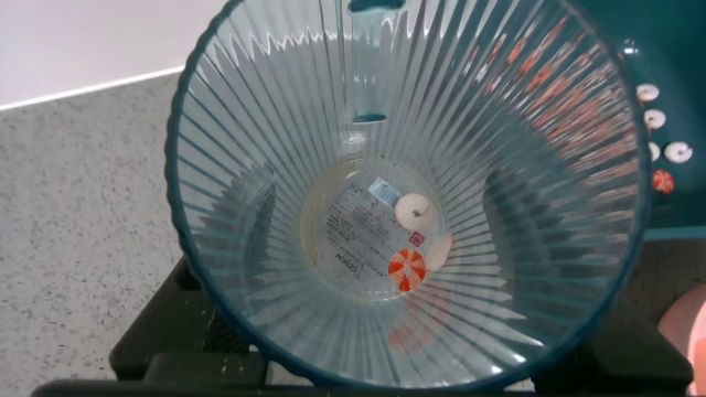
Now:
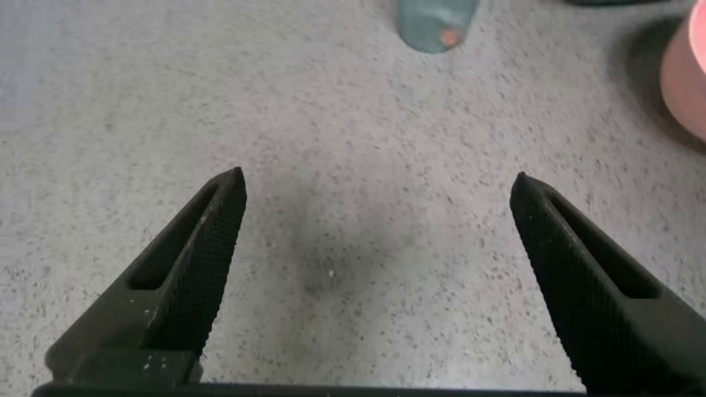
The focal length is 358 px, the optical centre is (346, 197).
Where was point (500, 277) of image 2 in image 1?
out of view
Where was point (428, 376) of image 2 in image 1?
out of view
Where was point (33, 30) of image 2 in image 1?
out of view
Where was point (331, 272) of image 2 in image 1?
out of view
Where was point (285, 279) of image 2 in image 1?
out of view
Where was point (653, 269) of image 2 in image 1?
out of view
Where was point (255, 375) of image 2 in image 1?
out of view
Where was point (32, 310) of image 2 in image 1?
out of view
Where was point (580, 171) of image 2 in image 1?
out of view
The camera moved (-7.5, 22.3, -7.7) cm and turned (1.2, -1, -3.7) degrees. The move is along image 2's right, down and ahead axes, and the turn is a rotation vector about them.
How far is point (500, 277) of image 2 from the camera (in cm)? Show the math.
Same point in image 1: out of view, so can't triangulate
Estimated depth ≈ 27.7 cm
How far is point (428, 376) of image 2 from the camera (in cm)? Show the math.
Same point in image 1: out of view, so can't triangulate
Estimated depth ≈ 25.7 cm
